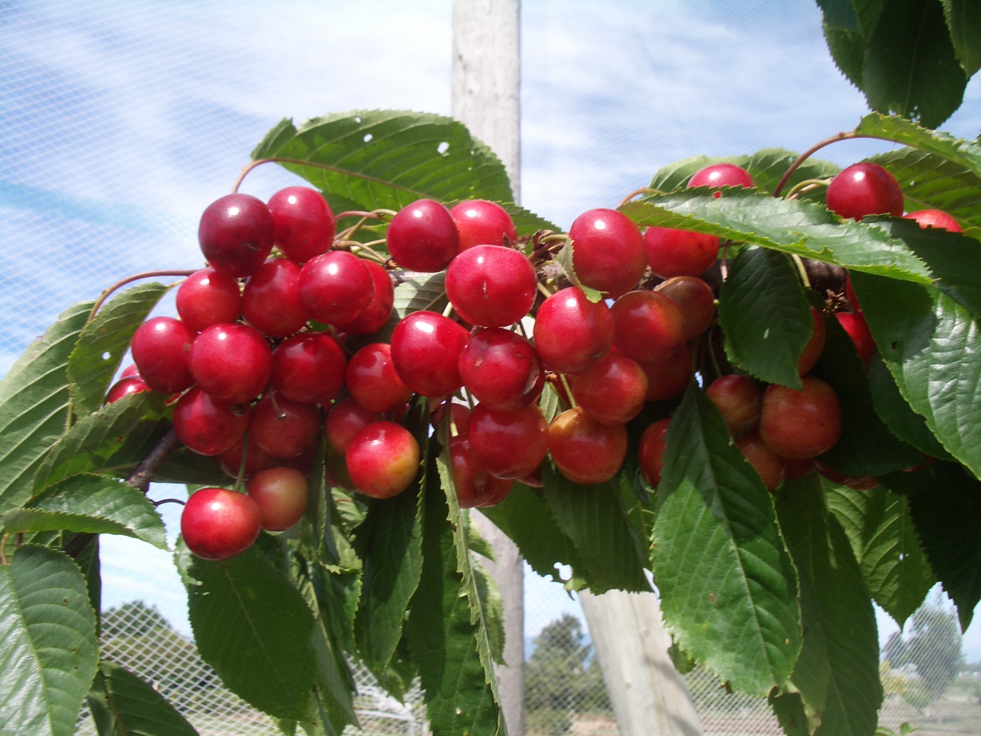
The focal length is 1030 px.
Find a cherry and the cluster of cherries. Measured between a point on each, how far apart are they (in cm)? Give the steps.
Cherry: at (607, 251), depth ~ 29.2 cm
Cluster of cherries: at (477, 352), depth ~ 29.3 cm
Offset across the image ~ 4.7 cm
Depth offset = 29.3 - 29.2 = 0.1 cm
Straight-line distance = sqrt(offset across the image**2 + depth offset**2) = sqrt(4.7**2 + 0.1**2) = 4.7 cm
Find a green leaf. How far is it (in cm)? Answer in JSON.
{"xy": [722, 554], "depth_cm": 28.7}
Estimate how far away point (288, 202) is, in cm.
33.6
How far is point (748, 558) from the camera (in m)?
0.286
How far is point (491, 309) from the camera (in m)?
0.289
